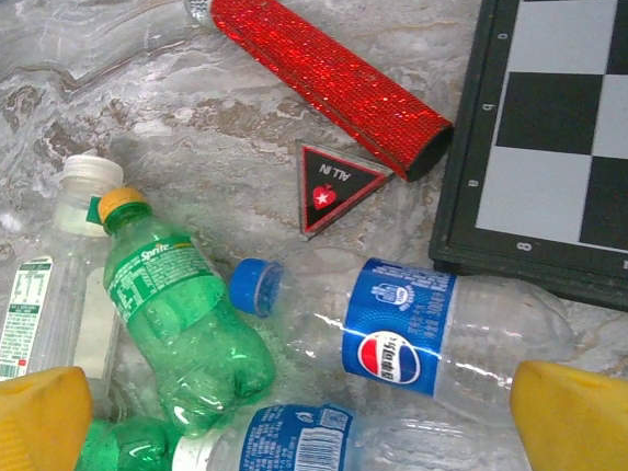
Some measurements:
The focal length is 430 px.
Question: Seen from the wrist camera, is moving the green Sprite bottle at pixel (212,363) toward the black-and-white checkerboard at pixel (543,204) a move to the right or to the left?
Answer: Right

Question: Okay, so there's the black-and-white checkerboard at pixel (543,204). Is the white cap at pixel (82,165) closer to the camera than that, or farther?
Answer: Farther

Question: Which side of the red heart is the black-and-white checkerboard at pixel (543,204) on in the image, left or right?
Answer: Right

